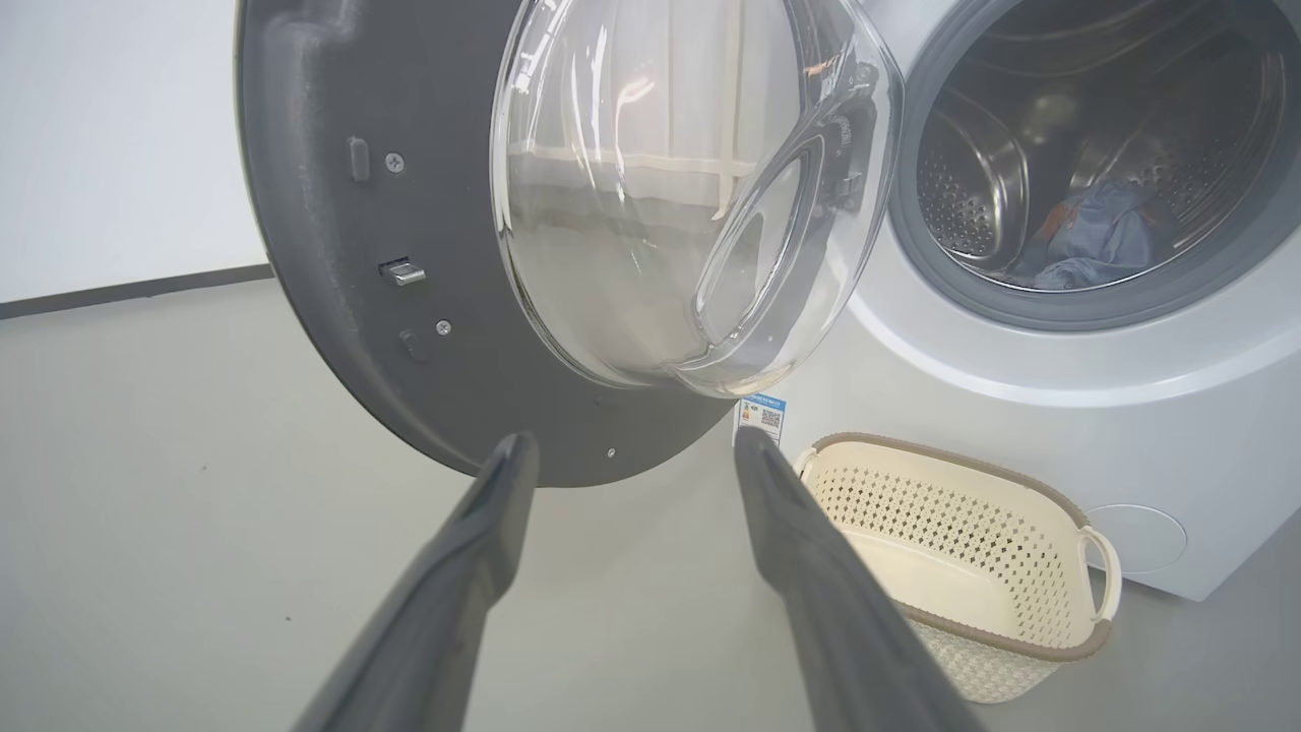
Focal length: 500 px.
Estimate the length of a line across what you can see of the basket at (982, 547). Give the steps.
True size ≈ 24.5 cm
Edges: (903, 442), (1068, 662)
Size in pixels = √((1068 − 903)² + (662 − 442)²) = 275 px
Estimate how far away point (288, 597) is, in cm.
58.0
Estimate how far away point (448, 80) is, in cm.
19.1
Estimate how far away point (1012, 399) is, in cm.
50.0
